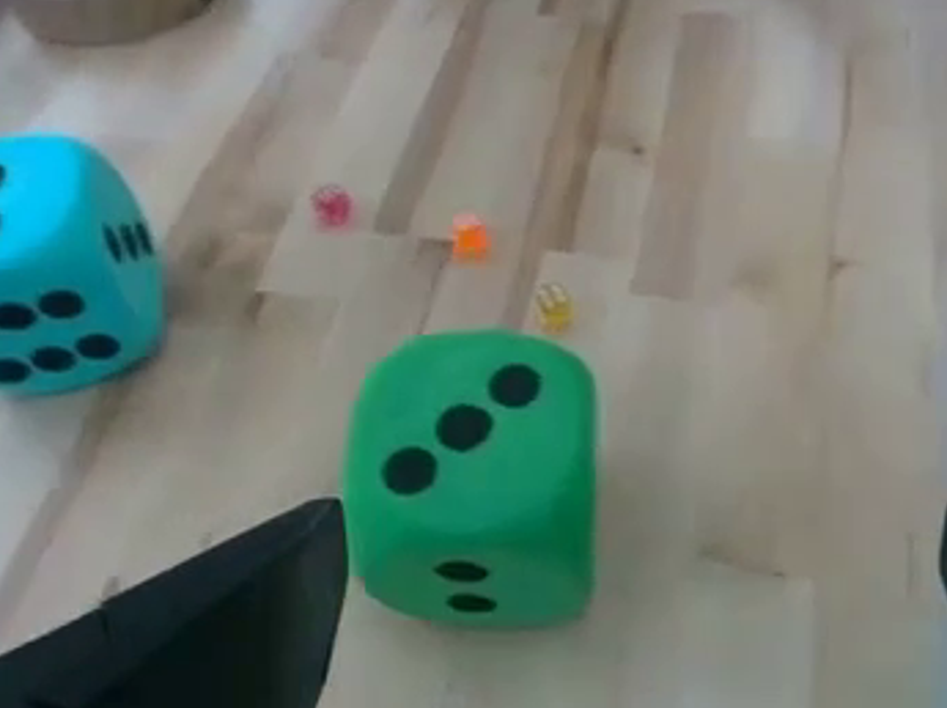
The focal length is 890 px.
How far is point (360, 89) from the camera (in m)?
0.499
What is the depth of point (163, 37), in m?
0.536
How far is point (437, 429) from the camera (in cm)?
27.7
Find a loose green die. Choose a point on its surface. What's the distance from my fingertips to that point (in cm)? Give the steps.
Where the fingertips would meet: at (653, 531), depth ≈ 11.0 cm
Loose green die: at (473, 478), depth ≈ 26.6 cm
Ahead = object depth - fingertip depth = 26.6 - 11.0 = 15.6 cm
Right of the fingertips ≈ -3.9 cm
Down from the fingertips ≈ 1.2 cm
Total distance = √(ahead² + right² + down²) = √(15.6² + (-3.9)² + 1.2²) = 16.1 cm
